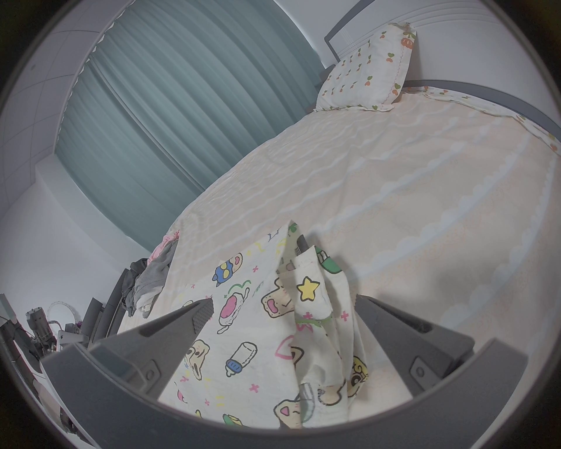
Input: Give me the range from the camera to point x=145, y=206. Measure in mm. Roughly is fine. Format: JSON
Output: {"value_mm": 1561}
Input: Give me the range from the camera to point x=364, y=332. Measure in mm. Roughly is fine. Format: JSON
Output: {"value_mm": 98}
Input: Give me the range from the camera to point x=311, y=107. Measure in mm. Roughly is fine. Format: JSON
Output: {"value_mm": 1169}
